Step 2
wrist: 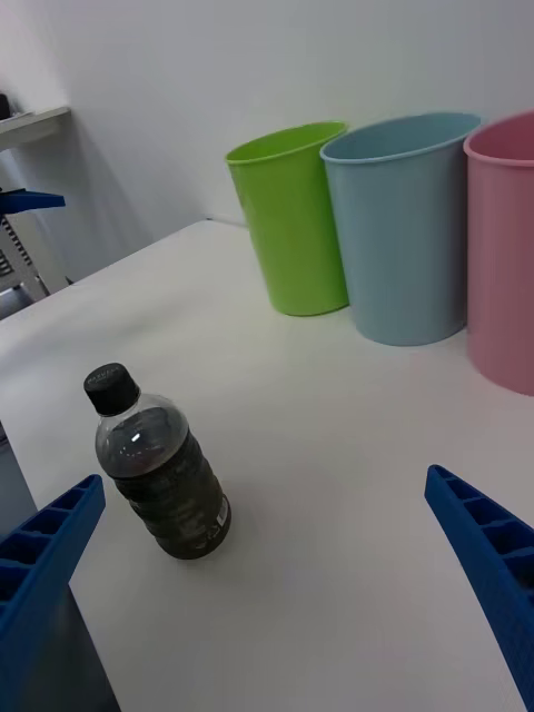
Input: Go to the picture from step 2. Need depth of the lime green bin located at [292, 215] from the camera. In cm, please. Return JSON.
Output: {"result_cm": 54}
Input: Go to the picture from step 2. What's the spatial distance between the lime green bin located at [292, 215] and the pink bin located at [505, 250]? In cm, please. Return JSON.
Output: {"result_cm": 26}
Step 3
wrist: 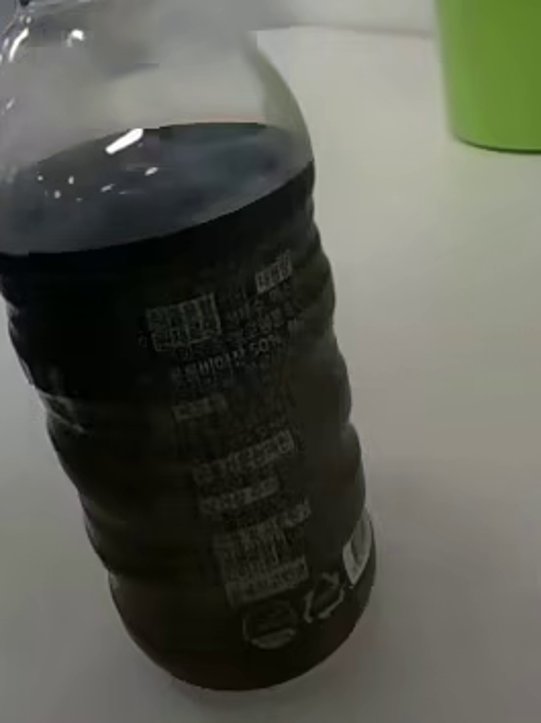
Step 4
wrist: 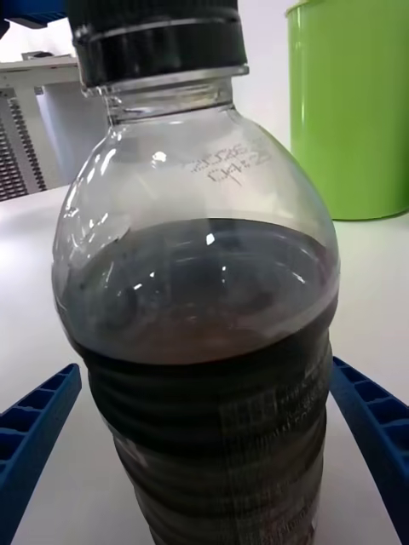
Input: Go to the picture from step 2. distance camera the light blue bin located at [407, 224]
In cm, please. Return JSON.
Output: {"result_cm": 43}
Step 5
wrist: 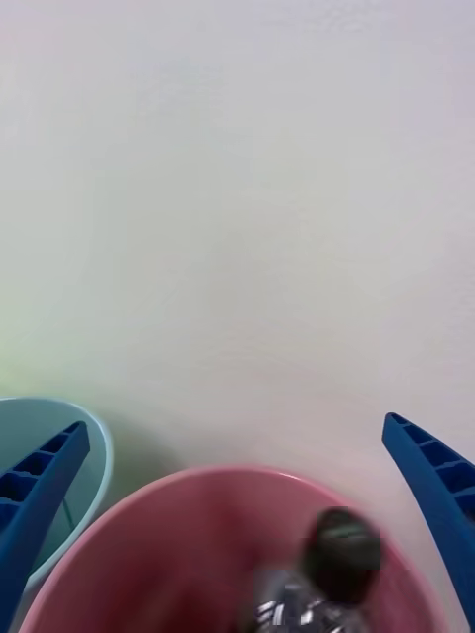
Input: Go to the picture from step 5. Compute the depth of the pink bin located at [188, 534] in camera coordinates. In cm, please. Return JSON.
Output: {"result_cm": 23}
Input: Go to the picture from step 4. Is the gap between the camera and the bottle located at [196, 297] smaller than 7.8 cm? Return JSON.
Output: {"result": true}
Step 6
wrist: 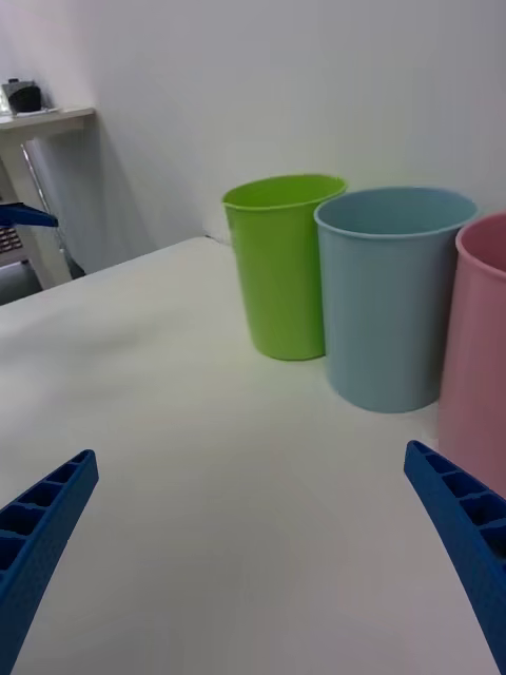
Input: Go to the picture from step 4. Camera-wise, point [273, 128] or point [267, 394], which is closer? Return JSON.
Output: {"result": "point [267, 394]"}
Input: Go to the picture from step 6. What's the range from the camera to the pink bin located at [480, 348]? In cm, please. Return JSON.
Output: {"result_cm": 33}
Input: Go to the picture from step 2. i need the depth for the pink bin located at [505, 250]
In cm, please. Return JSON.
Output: {"result_cm": 35}
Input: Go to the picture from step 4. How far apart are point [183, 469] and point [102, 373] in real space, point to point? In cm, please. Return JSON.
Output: {"result_cm": 3}
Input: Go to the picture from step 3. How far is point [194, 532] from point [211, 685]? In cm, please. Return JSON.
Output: {"result_cm": 5}
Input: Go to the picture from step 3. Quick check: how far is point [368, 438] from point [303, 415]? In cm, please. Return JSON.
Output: {"result_cm": 11}
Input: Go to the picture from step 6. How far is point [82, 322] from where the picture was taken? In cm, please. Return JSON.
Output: {"result_cm": 77}
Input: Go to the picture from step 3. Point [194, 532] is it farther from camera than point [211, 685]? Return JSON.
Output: {"result": false}
